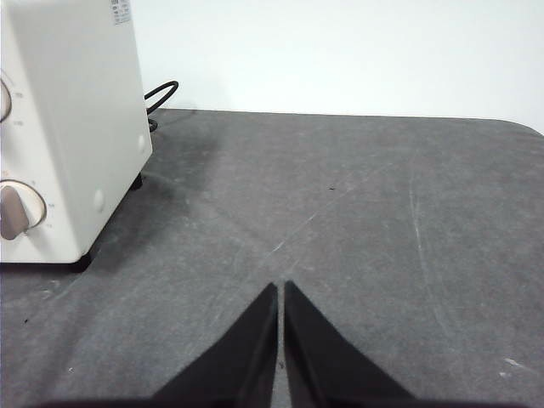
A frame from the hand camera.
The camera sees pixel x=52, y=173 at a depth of 24.7 cm.
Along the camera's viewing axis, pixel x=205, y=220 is 38.3 cm out.
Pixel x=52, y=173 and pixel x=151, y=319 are 11.8 cm apart.
